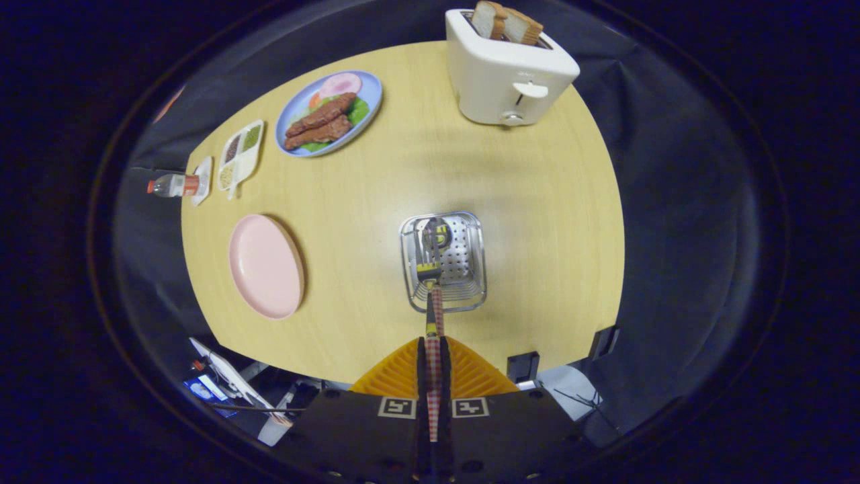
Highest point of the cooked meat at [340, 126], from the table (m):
0.039
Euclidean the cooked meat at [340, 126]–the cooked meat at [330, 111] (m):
0.042
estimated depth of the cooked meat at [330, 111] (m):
0.232
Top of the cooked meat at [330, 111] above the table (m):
0.047
